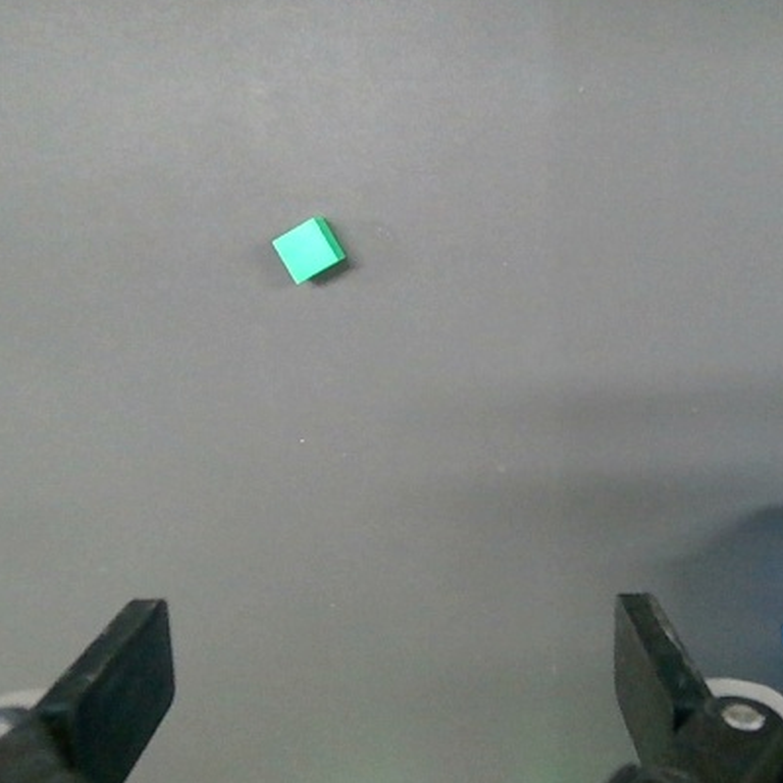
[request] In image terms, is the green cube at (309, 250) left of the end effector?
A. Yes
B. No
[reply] A.
